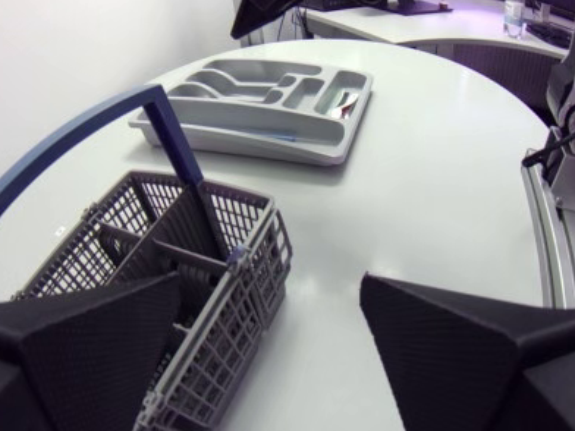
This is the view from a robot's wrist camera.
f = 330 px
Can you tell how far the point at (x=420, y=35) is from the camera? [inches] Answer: 34.5
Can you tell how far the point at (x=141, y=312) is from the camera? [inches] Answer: 3.1
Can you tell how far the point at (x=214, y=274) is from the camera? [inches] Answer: 8.7
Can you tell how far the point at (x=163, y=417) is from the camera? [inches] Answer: 5.7
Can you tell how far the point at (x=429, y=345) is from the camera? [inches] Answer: 2.7
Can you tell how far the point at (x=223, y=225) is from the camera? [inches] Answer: 11.1
